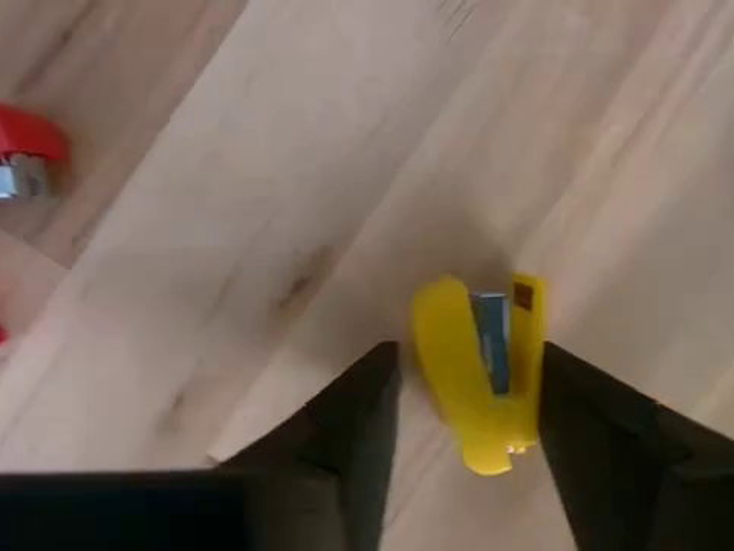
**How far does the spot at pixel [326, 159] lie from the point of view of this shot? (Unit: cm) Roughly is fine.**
11cm

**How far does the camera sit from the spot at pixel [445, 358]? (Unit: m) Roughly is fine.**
0.10m

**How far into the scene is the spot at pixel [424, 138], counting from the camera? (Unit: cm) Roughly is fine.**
11cm

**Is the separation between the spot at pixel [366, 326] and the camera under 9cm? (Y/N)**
N

